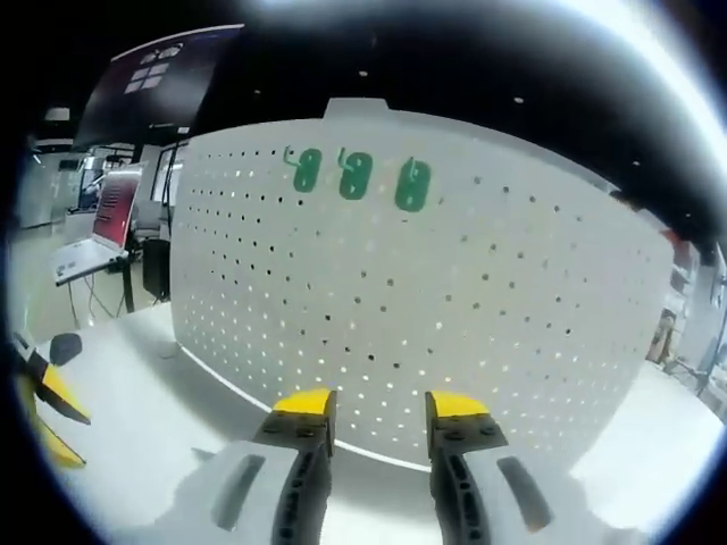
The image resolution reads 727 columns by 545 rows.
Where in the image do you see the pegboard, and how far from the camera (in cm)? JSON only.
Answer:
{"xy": [454, 307], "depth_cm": 19.7}

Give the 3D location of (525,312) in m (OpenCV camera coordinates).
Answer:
(0.130, 0.031, 0.182)

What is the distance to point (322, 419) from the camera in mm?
75

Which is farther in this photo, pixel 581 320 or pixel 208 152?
pixel 208 152

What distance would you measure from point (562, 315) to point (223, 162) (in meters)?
0.418

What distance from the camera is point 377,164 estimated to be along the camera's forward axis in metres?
0.193

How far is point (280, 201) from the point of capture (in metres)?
0.224

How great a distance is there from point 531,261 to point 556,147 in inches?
120.95

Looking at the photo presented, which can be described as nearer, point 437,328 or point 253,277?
point 437,328

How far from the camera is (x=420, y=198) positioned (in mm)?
189

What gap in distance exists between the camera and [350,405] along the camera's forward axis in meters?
0.240

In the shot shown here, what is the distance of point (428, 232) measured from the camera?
193 millimetres

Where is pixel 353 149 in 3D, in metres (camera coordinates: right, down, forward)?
(-0.021, -0.117, 0.196)

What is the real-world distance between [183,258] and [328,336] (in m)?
0.271

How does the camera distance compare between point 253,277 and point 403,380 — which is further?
point 253,277

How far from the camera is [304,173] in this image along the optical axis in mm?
211

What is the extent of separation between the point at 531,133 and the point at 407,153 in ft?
9.673

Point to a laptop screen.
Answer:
(114, 210)

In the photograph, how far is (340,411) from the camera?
0.245 m
